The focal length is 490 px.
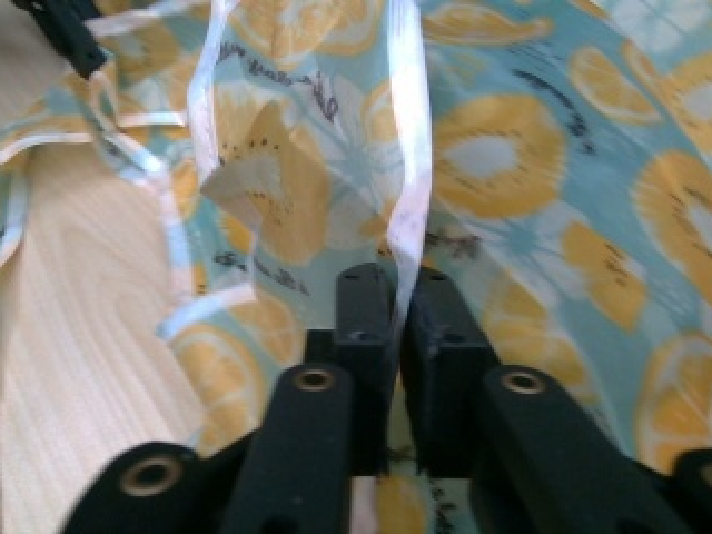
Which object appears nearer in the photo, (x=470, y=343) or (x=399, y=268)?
(x=470, y=343)

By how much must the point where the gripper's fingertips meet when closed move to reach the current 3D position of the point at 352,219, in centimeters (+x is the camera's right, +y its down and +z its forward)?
(-0.7, -2.0, 2.0)

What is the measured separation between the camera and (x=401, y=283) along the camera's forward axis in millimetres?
97

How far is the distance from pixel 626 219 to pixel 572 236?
18 mm

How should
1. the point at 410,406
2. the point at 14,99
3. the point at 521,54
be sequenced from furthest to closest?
the point at 14,99, the point at 521,54, the point at 410,406

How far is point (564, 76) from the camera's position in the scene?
16.3 cm

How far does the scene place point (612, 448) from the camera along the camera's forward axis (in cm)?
5.6

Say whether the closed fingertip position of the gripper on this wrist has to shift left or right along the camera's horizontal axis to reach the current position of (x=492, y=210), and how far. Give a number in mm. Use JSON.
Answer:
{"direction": "right", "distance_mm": 35}

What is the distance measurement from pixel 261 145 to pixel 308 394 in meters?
0.088

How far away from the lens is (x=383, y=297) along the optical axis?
9.0 cm

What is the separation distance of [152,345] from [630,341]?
0.532 ft

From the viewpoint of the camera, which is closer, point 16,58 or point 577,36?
point 577,36

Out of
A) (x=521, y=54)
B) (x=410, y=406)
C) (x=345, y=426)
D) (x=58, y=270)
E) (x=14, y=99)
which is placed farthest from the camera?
(x=14, y=99)

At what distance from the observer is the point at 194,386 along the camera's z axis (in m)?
0.170

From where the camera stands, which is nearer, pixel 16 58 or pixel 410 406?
pixel 410 406

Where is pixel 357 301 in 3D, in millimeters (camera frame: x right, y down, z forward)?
(0, 6, 88)

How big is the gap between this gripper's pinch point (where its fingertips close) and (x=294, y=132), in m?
0.056

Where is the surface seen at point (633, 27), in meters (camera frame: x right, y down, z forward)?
(0.124, -0.107, 0.219)

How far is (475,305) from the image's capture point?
0.390 feet

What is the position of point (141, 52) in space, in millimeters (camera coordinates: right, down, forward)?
(-106, -106, 234)

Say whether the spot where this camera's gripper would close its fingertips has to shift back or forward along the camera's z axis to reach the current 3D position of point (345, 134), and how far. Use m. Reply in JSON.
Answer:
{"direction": "forward", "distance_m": 0.021}

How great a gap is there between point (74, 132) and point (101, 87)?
0.027 metres

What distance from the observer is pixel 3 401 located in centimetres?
17.7

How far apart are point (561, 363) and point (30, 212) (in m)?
0.240

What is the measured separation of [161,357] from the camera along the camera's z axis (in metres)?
0.182

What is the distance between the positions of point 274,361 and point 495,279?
7.8cm

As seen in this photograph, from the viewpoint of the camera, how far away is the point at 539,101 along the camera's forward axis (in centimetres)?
15.6
